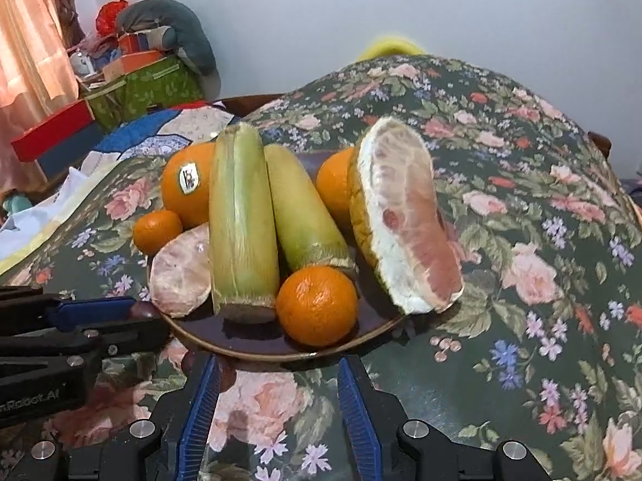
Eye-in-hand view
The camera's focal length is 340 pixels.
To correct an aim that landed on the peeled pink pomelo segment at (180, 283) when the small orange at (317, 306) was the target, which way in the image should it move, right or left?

right

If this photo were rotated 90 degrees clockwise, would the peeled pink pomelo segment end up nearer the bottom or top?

top

